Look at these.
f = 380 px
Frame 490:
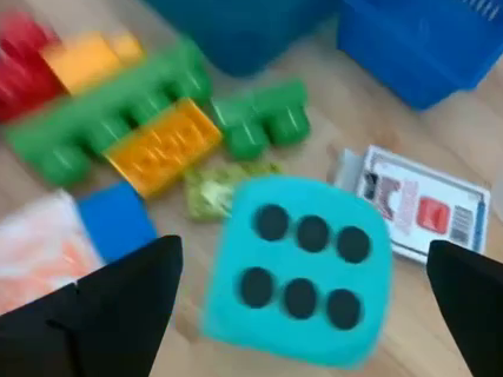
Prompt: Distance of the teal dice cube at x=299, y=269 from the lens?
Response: ~164 millimetres.

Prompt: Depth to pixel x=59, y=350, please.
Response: ~57 millimetres.

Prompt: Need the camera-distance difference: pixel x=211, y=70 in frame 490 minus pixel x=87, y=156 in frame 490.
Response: ~49 millimetres.

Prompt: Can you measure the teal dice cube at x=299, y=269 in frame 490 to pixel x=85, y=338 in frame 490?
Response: ~112 millimetres.

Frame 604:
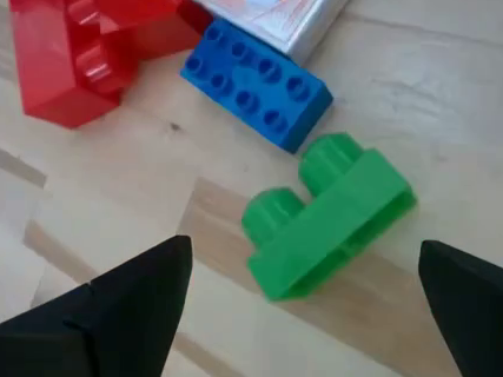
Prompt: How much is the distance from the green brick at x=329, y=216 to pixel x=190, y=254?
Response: ~51 millimetres.

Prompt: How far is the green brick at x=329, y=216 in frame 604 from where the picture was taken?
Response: ~133 millimetres.

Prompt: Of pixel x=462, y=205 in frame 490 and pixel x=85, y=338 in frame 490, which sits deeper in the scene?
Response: Pixel x=462, y=205 in frame 490.

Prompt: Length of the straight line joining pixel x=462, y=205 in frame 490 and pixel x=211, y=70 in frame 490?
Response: ~202 millimetres.

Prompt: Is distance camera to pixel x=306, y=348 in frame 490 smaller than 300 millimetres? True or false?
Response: True.

